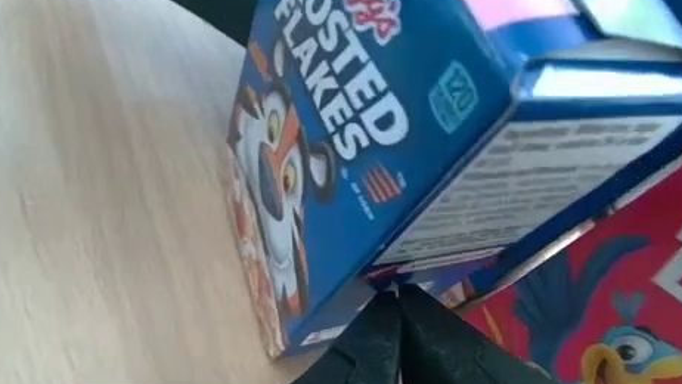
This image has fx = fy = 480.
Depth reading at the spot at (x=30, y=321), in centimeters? Around 13.4 cm.
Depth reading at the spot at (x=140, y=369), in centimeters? Around 13.5 cm.
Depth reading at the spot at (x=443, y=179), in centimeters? Around 6.5 cm.
